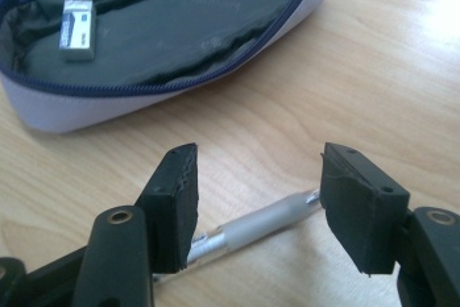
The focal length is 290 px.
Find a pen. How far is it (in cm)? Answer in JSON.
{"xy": [290, 210], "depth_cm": 12.7}
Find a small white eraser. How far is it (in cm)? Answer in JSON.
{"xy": [78, 33], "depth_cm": 17.7}
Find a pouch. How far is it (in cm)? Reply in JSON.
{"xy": [178, 37], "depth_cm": 18.8}
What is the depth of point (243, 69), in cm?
18.2
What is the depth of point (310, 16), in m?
0.21
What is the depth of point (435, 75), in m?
0.17
